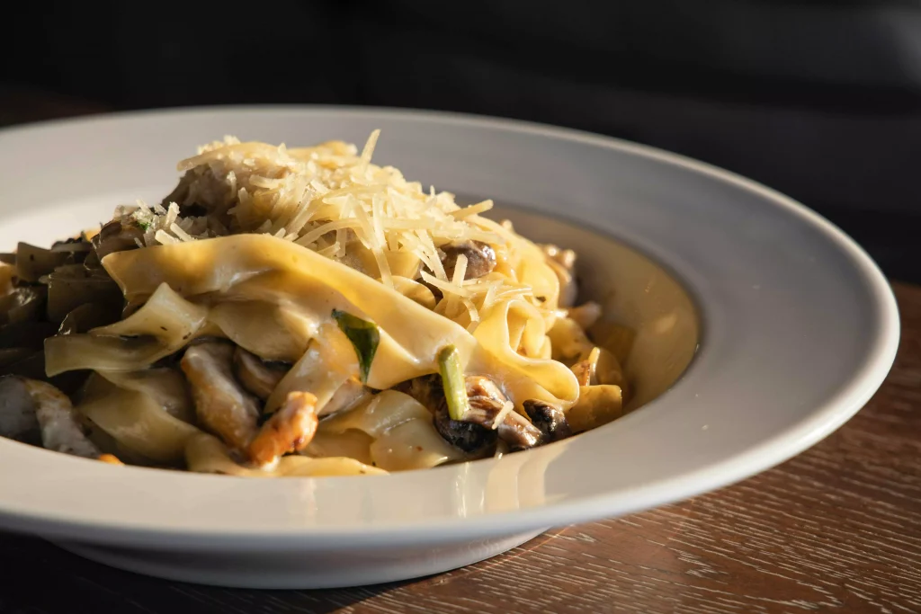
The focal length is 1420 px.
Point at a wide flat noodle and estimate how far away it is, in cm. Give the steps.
Position in the image: (345, 294)
Edges: (106, 257), (574, 378)
Size in pixels = √((574 − 106)² + (378 − 257)²) = 483 px
Actual size ≈ 10.9 cm
Distance = focal length × actual size ÷ size in pixels = 1420 × 10.9 ÷ 483 = 32.0 cm
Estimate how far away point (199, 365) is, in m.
0.312
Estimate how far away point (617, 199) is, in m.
0.439
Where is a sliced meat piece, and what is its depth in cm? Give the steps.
Position in the image: (220, 393)
Edges: (197, 344), (244, 448)
Size in pixels = √((244 − 197)² + (448 − 344)²) = 114 px
Actual size ≈ 2.5 cm
Distance = focal length × actual size ÷ size in pixels = 1420 × 2.5 ÷ 114 = 31.1 cm
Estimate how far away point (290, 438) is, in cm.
29.5
